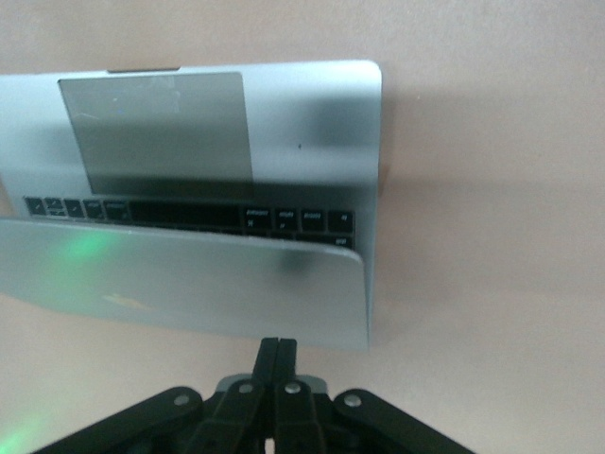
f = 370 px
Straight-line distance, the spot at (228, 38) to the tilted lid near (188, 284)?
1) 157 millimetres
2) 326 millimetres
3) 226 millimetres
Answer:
1
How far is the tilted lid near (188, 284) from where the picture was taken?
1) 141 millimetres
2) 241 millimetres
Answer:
2
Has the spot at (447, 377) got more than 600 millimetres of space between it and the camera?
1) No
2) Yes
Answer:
1
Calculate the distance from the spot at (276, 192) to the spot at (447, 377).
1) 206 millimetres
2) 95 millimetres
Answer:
1
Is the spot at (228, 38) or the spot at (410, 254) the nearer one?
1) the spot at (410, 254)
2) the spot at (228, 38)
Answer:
2
